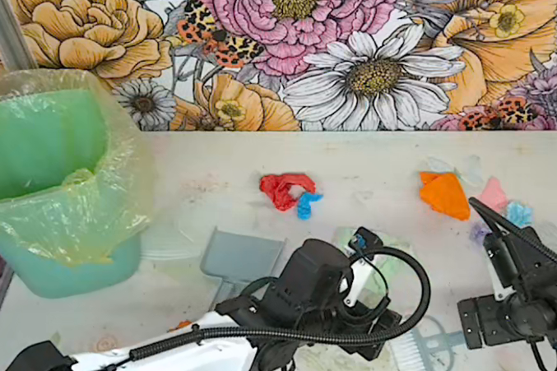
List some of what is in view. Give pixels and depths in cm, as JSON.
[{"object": "red paper scrap", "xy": [276, 186], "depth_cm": 109.6}, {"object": "small blue paper scrap", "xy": [303, 208], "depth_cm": 110.9}]
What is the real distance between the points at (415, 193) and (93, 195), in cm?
56.6
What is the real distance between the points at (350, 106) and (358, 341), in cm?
57.1
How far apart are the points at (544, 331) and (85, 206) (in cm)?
58.1
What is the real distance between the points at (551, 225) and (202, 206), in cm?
62.1
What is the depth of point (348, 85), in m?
1.18
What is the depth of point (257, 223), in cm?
109.9
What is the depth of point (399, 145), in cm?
123.0
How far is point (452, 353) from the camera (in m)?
0.95
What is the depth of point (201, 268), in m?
1.01
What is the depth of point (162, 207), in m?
1.12
